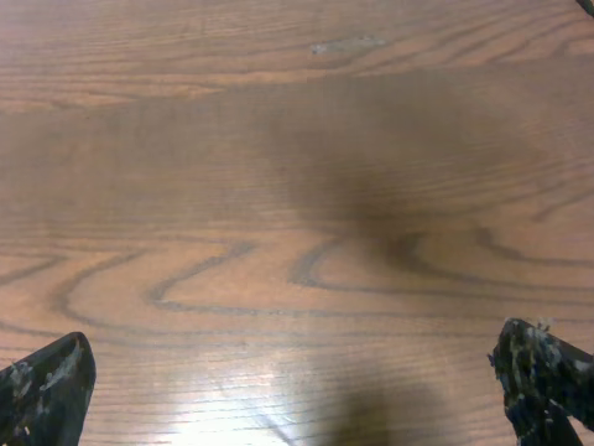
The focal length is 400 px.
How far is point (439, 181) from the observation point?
0.393 meters

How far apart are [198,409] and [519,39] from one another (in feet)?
1.620

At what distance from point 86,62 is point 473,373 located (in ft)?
1.740

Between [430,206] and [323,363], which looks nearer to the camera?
[323,363]

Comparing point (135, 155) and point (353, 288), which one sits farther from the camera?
point (135, 155)

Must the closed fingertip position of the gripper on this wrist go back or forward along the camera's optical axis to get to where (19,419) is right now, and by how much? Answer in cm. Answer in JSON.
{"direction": "back", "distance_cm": 2.4}

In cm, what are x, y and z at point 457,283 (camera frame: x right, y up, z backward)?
(14.2, -5.3, -36.2)

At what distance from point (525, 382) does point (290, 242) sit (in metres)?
0.305

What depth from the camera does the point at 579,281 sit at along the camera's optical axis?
355 mm

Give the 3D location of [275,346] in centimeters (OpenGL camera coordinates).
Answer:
(-1.9, -10.9, -35.6)

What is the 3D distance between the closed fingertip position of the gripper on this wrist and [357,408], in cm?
27.5

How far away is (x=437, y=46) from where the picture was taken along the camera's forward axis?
44.3 cm

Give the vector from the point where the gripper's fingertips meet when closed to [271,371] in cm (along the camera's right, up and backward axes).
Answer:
(-1.9, -9.5, -25.5)

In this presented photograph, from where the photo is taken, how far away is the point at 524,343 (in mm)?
86

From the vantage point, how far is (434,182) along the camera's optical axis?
393 mm

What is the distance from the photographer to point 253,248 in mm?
385

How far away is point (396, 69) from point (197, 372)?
366 millimetres

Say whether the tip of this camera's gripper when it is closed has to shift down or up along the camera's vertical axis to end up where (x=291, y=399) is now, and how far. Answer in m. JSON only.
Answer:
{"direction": "down", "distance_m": 0.116}

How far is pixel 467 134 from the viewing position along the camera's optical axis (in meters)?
0.407

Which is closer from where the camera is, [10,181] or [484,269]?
[484,269]

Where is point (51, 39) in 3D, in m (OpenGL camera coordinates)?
(-0.309, 0.231, -0.489)

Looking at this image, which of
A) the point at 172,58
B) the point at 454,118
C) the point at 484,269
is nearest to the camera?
the point at 484,269

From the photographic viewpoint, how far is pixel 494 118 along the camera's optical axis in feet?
1.345

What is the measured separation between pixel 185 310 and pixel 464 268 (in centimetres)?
25.8

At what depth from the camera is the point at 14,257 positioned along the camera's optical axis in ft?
1.313

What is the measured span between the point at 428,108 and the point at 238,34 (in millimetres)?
236

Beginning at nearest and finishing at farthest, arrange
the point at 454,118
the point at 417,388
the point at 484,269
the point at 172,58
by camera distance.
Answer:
1. the point at 417,388
2. the point at 484,269
3. the point at 454,118
4. the point at 172,58
